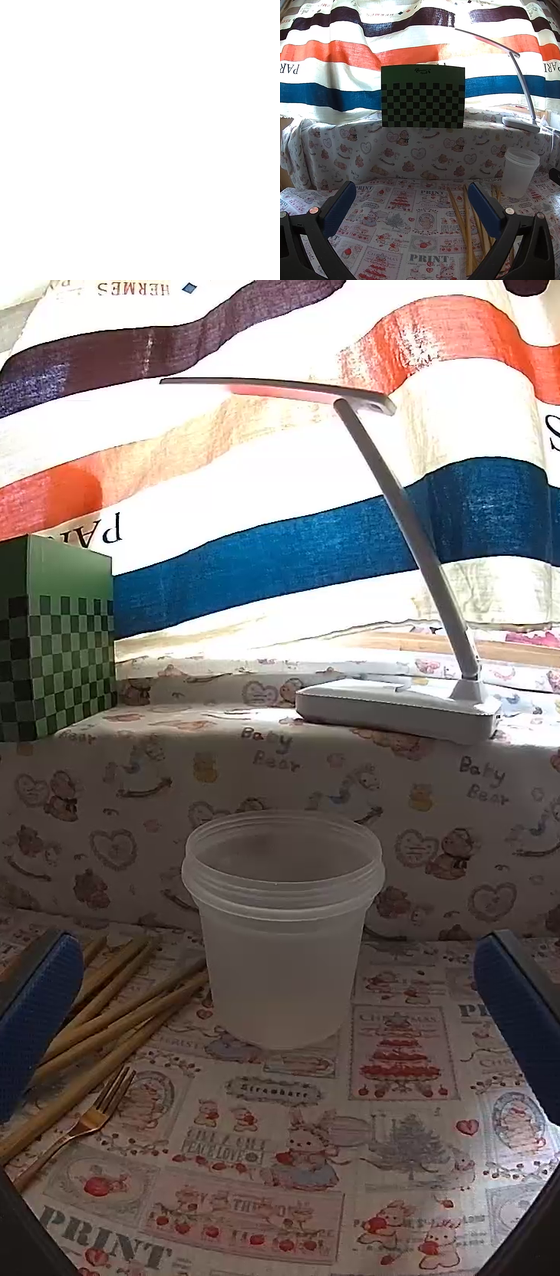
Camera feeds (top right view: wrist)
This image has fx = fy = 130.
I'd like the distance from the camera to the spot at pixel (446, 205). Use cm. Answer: ~24.3 cm
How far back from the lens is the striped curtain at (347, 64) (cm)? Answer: ~26.0 cm
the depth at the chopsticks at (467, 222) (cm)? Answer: ~19.1 cm
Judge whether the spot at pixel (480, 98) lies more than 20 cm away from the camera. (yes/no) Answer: yes
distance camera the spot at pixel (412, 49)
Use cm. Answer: ~29.7 cm
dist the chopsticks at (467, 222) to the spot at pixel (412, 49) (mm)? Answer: ~415 mm
